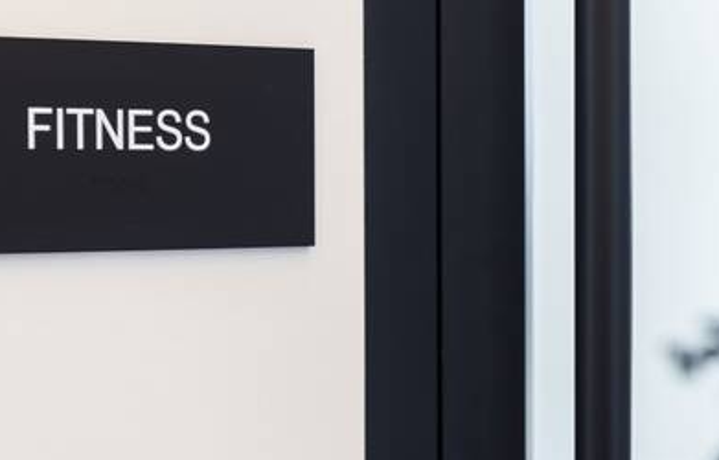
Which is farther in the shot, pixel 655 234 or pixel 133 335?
pixel 655 234

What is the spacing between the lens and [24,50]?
558mm

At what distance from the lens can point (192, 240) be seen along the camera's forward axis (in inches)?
23.0

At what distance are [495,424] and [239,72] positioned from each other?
0.25 meters

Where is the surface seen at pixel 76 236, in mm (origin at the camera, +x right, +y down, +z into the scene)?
(-136, 3, 566)

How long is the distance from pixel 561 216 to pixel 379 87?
14 cm

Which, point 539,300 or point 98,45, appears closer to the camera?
point 98,45

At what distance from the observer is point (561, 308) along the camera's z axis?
0.69m

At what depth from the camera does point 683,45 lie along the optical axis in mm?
732

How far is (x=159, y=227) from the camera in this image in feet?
1.90

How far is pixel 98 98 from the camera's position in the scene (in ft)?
1.86

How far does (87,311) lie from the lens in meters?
0.57

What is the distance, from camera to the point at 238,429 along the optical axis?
597 mm

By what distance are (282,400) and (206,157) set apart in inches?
5.2

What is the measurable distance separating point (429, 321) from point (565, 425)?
0.39 feet

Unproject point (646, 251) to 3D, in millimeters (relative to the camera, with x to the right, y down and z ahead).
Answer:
(182, 13, 717)

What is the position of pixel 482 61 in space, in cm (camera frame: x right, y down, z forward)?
(7, -10, 66)

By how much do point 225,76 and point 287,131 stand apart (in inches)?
1.7

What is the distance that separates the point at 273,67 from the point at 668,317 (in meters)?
0.31

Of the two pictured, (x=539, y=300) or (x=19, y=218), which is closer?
(x=19, y=218)

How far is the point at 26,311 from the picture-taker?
22.2 inches
